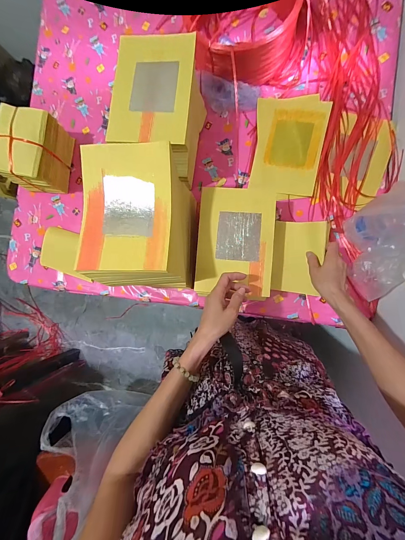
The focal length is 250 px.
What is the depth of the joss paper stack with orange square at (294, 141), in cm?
62.7
